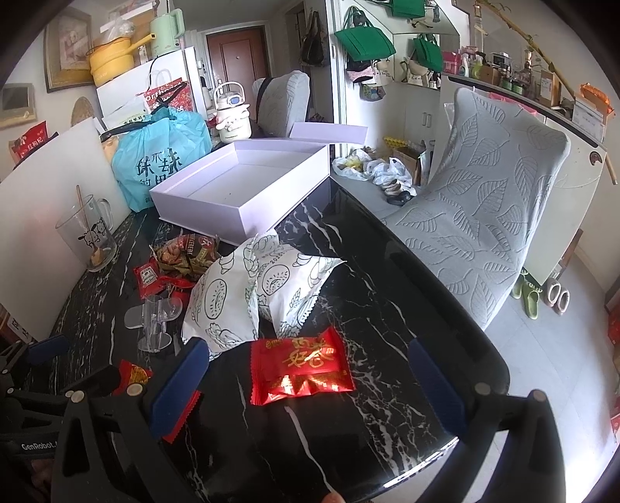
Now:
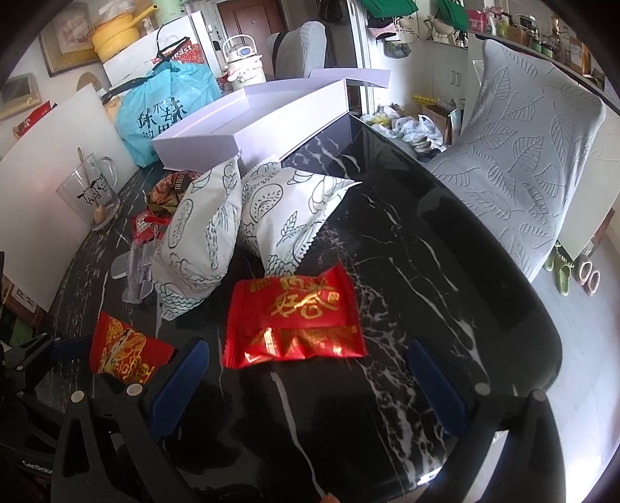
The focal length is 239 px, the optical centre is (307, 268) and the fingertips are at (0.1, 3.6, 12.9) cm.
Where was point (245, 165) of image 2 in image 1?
[246, 234]
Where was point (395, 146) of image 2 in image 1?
[370, 212]
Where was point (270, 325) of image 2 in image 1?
[287, 373]
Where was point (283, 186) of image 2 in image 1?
[289, 268]
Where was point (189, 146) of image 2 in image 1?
[193, 208]
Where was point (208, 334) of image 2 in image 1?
[231, 380]
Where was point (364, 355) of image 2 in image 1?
[353, 389]
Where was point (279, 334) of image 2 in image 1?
[294, 379]
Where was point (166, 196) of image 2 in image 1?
[177, 257]
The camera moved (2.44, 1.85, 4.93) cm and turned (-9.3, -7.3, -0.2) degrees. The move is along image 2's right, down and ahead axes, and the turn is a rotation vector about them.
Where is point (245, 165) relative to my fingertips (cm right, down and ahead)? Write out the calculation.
In image 1: (246, 234)
Lens distortion: too large to triangulate
Depth ≈ 21.9 cm
Right of the camera ≈ -6.3 cm
Down from the camera ≈ -10.4 cm
Offset = (right, down, depth) − fingertips = (-6.3, -10.4, 21.9) − (0.1, 3.6, 12.9) = (-6.4, -14.0, 9.0) cm
Between the fingers? no
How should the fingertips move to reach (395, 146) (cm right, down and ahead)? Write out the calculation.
In image 1: (370, 212)
Lens distortion: too large to triangulate
Depth ≈ 23.7 cm
Right of the camera ≈ 10.2 cm
Down from the camera ≈ -14.2 cm
Offset = (right, down, depth) − fingertips = (10.2, -14.2, 23.7) − (0.1, 3.6, 12.9) = (10.1, -17.8, 10.8) cm
Between the fingers? no
